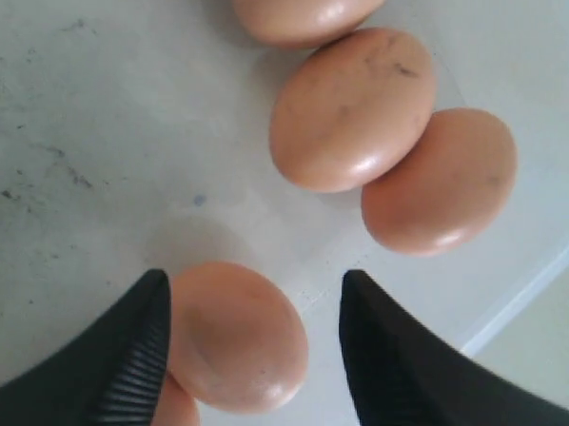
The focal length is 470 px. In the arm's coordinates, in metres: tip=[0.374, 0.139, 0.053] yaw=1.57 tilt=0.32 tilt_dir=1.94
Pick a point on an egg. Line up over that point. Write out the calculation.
Egg: at (235, 335)
Where the gripper would land: (230, 255)
Offset right in the picture ≈ -0.003 m
Offset up in the picture ≈ -0.015 m
Picture right, in the arm's axes = (cos(yaw), sin(yaw)) = (cos(1.57), sin(1.57)) = (0.001, 1.000)
Picture up, in the arm's axes = (-sin(yaw), cos(yaw)) = (-1.000, 0.001)
Move = offset right * picture right + offset up * picture up = -0.003 * (0.001, 1.000) + (-0.015) * (-1.000, 0.001) = (0.015, -0.003) m
Target = tip + move = (0.374, 0.139) + (0.015, -0.003) = (0.389, 0.136) m
Length of the move = sqrt(0.015^2 + (-0.003)^2) = 0.015 m
Already lined up (within 0.02 m)? 0.015 < 0.02, so yes
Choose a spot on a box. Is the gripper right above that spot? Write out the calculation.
Box: at (73, 141)
Where the gripper would land: (230, 255)
Offset right in the picture ≈ -0.045 m
Offset up in the picture ≈ 0.033 m
Picture right, in the arm's axes = (cos(yaw), sin(yaw)) = (cos(1.57), sin(1.57)) = (0.001, 1.000)
Picture up, in the arm's axes = (-sin(yaw), cos(yaw)) = (-1.000, 0.001)
Move = offset right * picture right + offset up * picture up = -0.045 * (0.001, 1.000) + 0.033 * (-1.000, 0.001) = (-0.033, -0.045) m
Target = tip + move = (0.374, 0.139) + (-0.033, -0.045) = (0.341, 0.094) m
Length of the move = sqrt((-0.033)^2 + (-0.045)^2) = 0.056 m
Lined up (within 0.02 m)? 0.056 >= 0.02, so no
